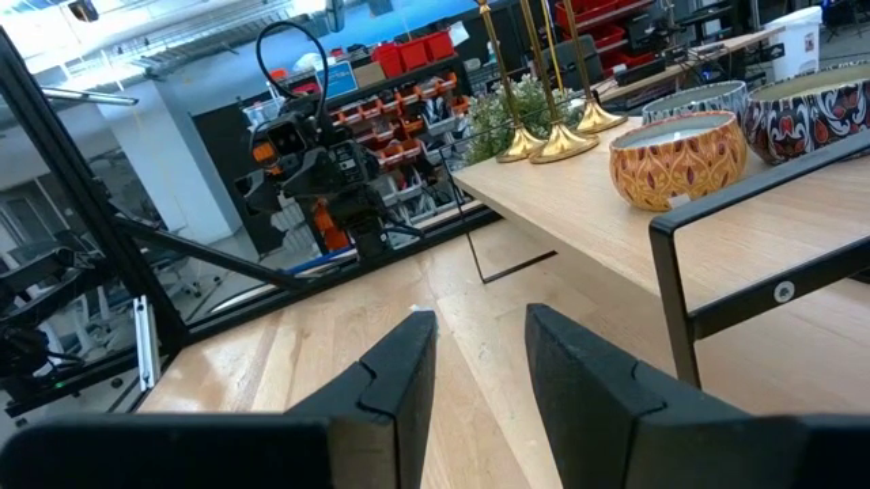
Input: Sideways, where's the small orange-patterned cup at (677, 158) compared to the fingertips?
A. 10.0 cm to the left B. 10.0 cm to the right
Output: B
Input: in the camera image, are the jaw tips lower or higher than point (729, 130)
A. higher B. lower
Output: B
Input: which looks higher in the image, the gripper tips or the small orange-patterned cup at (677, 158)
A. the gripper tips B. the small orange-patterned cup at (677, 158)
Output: B
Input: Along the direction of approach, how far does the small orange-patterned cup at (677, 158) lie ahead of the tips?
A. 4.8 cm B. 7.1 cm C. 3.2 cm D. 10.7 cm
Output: D
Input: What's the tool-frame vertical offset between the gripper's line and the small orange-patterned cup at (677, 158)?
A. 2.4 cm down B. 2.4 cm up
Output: B
